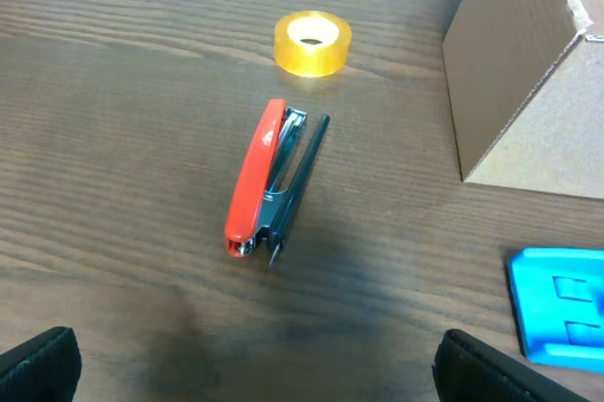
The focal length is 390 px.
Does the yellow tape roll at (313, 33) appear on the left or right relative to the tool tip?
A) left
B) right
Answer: B
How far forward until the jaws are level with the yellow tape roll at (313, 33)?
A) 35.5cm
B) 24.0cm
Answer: B
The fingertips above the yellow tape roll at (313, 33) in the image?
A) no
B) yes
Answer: A
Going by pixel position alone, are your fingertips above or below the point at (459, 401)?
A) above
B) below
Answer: A
